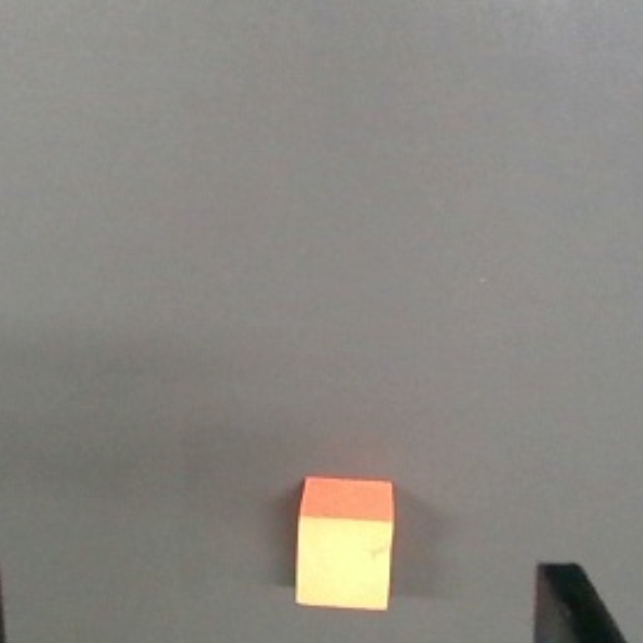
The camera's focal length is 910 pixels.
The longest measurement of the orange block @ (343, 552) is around 82 mm.
